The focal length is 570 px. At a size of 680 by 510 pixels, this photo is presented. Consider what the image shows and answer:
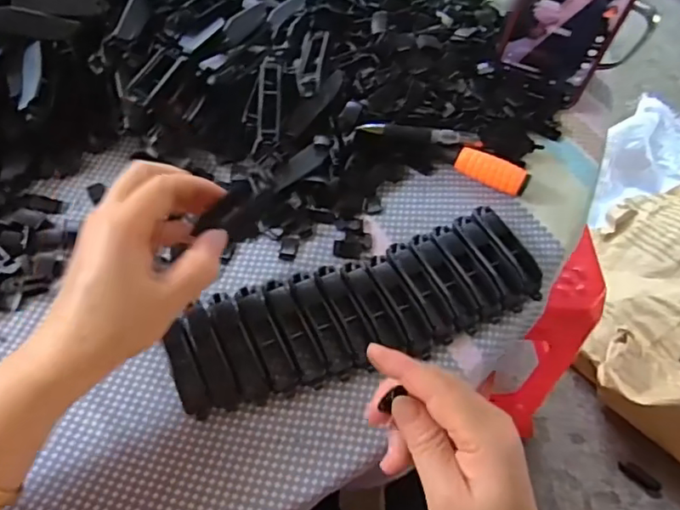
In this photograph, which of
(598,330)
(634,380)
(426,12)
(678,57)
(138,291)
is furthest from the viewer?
(678,57)

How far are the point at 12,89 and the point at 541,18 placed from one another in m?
0.411

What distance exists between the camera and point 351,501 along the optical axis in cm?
59.0

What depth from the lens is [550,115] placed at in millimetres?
503

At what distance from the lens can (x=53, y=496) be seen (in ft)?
1.029

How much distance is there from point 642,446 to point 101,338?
121.6cm

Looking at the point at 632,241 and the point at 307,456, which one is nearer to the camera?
the point at 307,456

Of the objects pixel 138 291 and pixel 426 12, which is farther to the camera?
pixel 426 12

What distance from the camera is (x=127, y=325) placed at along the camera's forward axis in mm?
269

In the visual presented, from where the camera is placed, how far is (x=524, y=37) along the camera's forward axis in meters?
0.482

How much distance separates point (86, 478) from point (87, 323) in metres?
0.118

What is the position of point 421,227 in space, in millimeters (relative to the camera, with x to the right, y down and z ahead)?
(59, -21, 431)

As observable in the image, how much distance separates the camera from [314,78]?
0.432 meters

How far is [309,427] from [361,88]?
256 millimetres

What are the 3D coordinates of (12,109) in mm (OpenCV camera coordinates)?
(-242, -107, 397)

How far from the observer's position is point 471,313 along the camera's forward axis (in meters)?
0.393

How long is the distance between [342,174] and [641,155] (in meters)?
1.353

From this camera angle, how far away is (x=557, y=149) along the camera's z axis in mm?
484

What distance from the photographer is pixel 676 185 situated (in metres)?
1.527

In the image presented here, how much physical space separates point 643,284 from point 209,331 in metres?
1.240

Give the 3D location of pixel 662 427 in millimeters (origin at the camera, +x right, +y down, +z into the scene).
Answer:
(618, 332, 1168)

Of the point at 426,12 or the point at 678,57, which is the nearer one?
the point at 426,12

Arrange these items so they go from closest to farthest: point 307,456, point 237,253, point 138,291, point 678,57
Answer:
point 138,291, point 307,456, point 237,253, point 678,57
